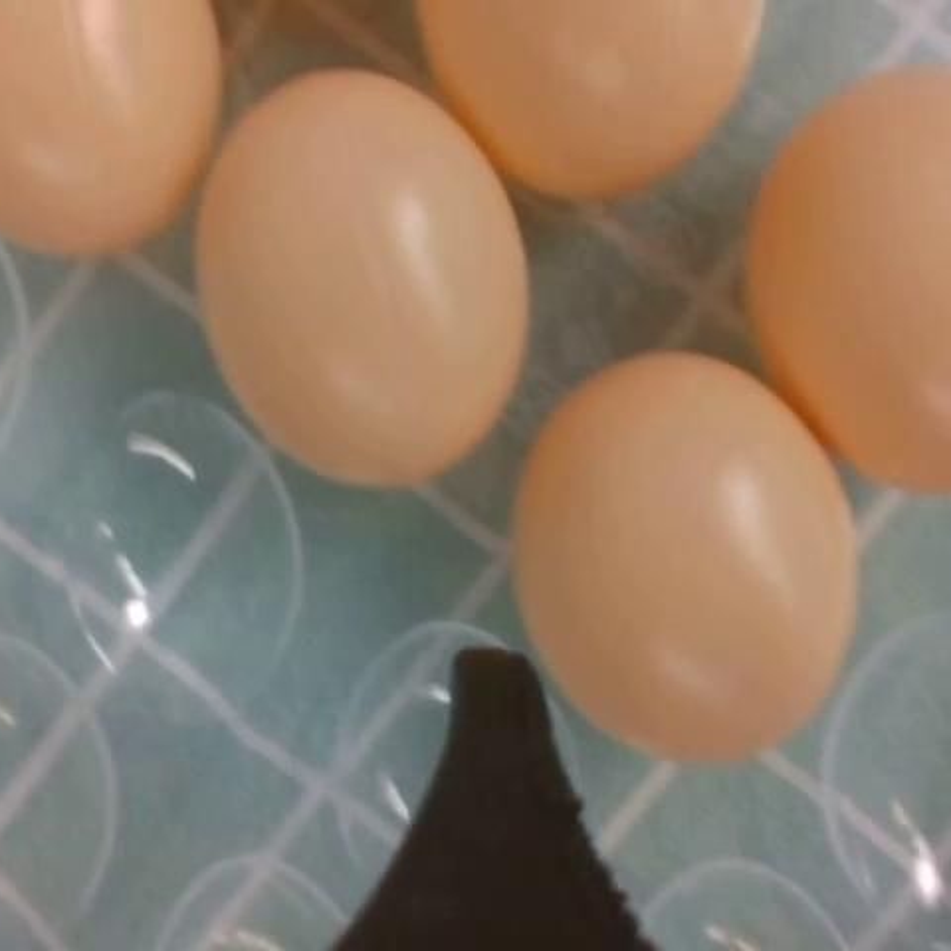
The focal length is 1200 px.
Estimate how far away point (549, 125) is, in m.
0.16
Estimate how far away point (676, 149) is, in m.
0.16
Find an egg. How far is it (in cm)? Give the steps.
Position in the image: (684, 555)
Endpoints: (685, 353), (685, 761)
Apparent size = 761 - 353 = 408 px
Physical size ~ 5.4 cm
Distance = focal length * physical size / apparent size = 1200 * 5.4 / 408 = 15.9 cm
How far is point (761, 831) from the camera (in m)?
0.19
